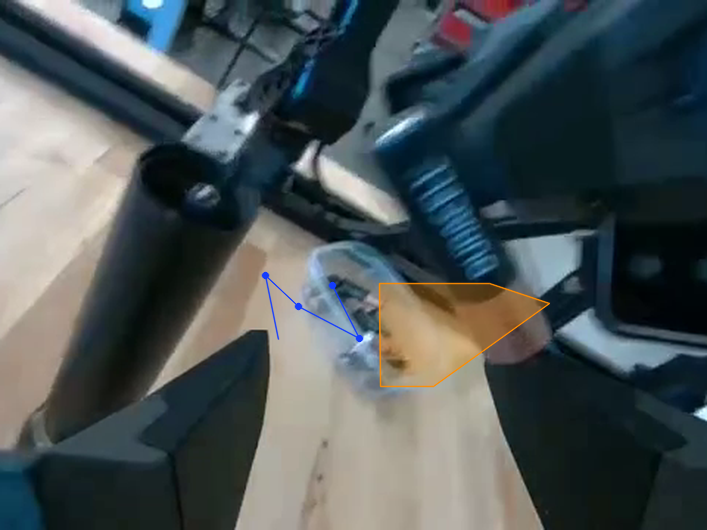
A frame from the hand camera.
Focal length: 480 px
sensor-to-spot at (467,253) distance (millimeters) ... 89
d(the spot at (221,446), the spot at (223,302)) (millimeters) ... 325
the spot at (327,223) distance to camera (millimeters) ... 517
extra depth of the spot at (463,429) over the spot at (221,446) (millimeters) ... 374
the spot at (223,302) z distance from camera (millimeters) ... 389
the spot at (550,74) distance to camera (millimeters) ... 91
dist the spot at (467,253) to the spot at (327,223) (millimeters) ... 433
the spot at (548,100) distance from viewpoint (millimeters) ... 92
